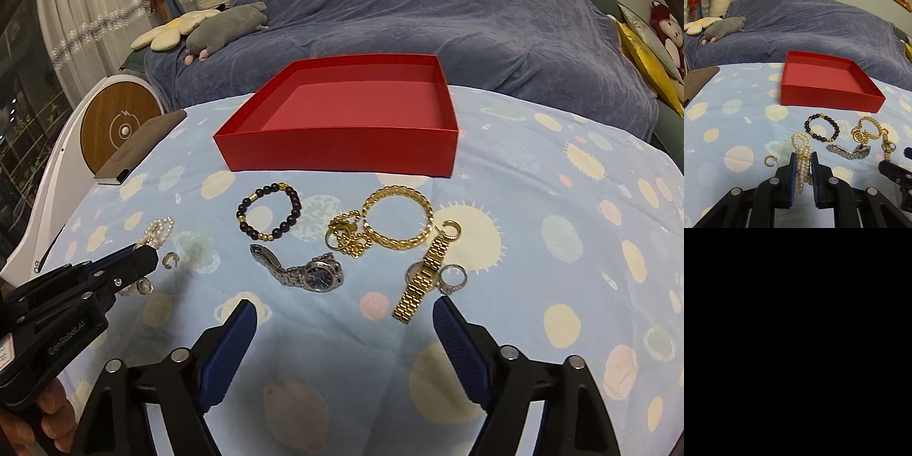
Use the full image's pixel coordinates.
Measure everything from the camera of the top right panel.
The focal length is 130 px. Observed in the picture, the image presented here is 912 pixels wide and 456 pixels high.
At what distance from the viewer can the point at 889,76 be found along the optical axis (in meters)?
0.82

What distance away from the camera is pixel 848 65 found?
0.43 m

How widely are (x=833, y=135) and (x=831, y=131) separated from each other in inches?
0.45

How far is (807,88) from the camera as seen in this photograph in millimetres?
232

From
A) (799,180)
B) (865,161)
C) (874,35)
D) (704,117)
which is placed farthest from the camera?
(874,35)

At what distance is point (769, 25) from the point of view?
0.98 m

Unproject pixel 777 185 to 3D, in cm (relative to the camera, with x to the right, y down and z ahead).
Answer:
(-1.3, 4.5, 7.0)

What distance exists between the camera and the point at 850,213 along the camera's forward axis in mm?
43

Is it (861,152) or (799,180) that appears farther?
(861,152)

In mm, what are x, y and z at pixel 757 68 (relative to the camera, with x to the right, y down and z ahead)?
(-133, -150, 381)

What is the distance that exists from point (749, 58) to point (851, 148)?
85.2cm

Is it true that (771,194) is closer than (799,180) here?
Yes

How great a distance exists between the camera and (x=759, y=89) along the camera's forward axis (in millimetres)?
296

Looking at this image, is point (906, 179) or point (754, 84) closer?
point (906, 179)

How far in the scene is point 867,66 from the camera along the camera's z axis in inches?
31.51

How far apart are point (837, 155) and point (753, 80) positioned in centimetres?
27.9

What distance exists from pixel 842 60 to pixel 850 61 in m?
0.03

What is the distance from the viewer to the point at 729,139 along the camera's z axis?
0.19 m

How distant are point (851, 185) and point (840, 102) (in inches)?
6.58

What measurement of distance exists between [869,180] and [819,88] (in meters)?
0.18

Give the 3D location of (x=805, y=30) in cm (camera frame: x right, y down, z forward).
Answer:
(5.4, -76.7, 96.4)

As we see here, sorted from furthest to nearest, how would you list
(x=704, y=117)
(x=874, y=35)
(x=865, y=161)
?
(x=874, y=35) > (x=704, y=117) > (x=865, y=161)

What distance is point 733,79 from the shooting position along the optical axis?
0.33 m
